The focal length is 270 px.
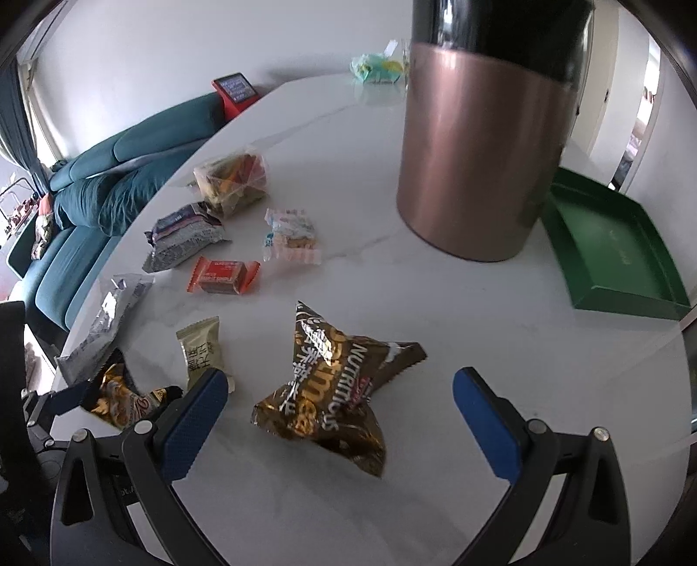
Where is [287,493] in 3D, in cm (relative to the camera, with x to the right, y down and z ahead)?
(-3.3, 12.5, 12.8)

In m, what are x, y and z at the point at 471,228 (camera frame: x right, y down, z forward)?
(0.103, -0.049, 0.191)

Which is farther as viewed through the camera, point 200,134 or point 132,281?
point 200,134

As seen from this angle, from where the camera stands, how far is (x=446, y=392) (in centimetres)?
15.8

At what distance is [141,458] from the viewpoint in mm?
47

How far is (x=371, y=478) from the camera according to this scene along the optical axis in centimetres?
13.2

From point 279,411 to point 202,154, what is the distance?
454 millimetres

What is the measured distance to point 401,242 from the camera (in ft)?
0.756

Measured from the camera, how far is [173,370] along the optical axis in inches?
6.93

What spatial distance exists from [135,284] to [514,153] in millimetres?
334

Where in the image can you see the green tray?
[610,261]

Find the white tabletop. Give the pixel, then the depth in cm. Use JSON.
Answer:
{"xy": [436, 304], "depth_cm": 19.4}

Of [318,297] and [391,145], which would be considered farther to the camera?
[391,145]

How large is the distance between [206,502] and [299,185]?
317mm

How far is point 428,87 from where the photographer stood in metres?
0.134

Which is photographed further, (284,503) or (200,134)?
(200,134)

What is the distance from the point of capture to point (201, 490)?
12.6 cm

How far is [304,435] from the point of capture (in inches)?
4.72

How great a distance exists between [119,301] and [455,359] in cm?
29.1

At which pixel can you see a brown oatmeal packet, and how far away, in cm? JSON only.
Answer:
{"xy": [331, 392], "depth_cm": 11.9}
